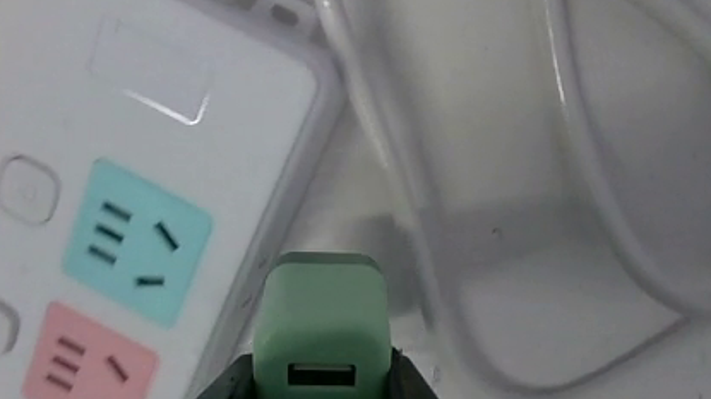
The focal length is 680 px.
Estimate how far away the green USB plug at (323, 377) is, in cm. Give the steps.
Actual size ≈ 2.5 cm
Opposite edges: (254, 377), (386, 377)
Size in pixels = 386 - 254 = 132 px
Distance from the camera = focal length · actual size / size in pixels = 680 · 2.5 / 132 = 12.9 cm
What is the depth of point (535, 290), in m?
0.18
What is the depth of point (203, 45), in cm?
15.1
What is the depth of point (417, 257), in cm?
18.6
